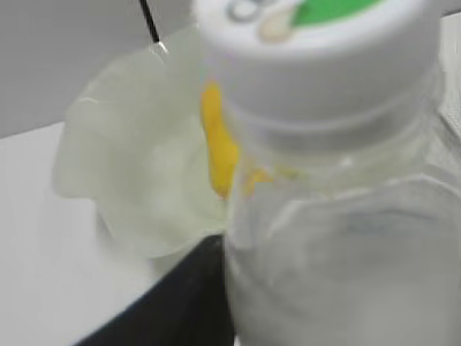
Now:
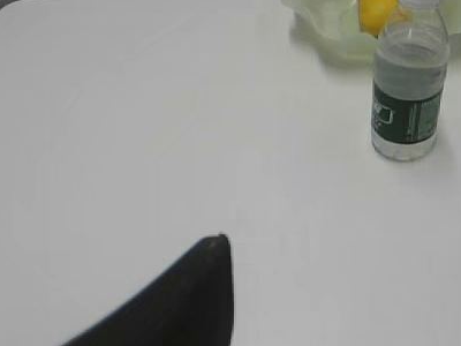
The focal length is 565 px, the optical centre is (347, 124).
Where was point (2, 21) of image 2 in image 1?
out of view
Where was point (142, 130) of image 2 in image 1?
out of view
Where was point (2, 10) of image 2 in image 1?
out of view
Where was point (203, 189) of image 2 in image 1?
out of view
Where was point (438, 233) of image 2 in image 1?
out of view
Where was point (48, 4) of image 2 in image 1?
out of view
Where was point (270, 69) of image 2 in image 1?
[58, 311]
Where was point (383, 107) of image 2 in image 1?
out of view
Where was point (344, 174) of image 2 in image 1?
out of view
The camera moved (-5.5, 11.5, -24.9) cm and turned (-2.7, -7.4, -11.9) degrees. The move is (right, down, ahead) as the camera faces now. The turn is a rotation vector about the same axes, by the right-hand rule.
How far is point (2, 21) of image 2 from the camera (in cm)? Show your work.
In image 1: out of view, so can't triangulate
Estimated depth ≈ 65.1 cm
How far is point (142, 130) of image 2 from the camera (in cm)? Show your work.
In image 1: out of view, so can't triangulate
Estimated depth ≈ 52.9 cm
